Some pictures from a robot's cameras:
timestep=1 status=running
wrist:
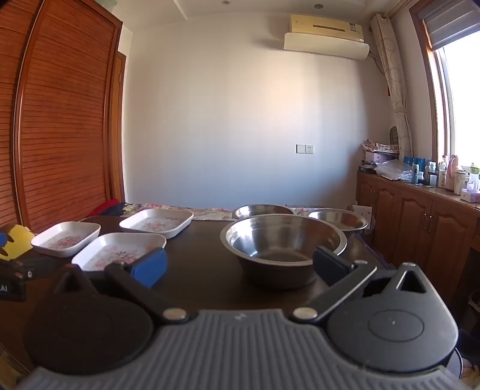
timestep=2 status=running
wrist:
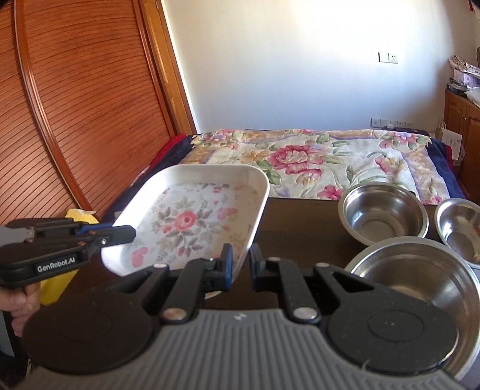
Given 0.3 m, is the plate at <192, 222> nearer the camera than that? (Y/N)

Y

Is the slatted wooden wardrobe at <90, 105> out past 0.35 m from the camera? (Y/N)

Y

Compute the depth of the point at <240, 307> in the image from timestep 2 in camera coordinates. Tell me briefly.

0.22 m from the camera.

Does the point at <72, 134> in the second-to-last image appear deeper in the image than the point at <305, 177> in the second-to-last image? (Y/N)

N

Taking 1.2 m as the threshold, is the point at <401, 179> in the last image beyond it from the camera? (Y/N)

N

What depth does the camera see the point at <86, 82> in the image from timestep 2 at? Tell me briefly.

Looks like 0.64 m.

